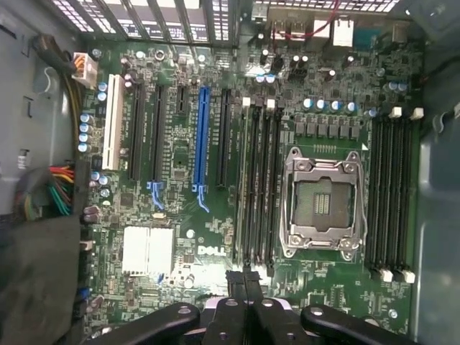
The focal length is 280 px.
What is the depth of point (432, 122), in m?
0.25
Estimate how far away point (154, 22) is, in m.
0.23
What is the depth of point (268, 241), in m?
0.26
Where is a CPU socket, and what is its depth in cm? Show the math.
Pixel: (321, 195)
Opposite edges: (319, 249), (324, 160)
Span in the image = √((324 - 319)² + (249 - 160)²) = 89 px
True span ≈ 8.2 cm
Depth = focal length × true span / span in the image = 280 × 8.2 / 89 = 25.8 cm
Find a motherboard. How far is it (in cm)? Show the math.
Pixel: (261, 157)
Opposite edges: (91, 176), (416, 183)
Span in the image = √((416 - 91)² + (183 - 176)²) = 325 px
True span ≈ 30.4 cm
Depth = focal length × true span / span in the image = 280 × 30.4 / 325 = 26.2 cm
